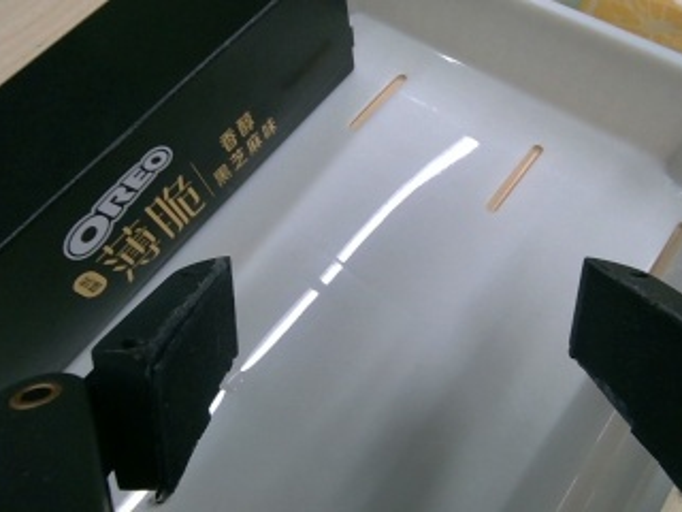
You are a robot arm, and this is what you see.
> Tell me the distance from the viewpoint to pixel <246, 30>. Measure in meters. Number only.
0.141
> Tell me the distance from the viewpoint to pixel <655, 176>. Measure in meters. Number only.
0.160
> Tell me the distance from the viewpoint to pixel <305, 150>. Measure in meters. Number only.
0.186
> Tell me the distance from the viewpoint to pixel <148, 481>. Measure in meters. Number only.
0.069
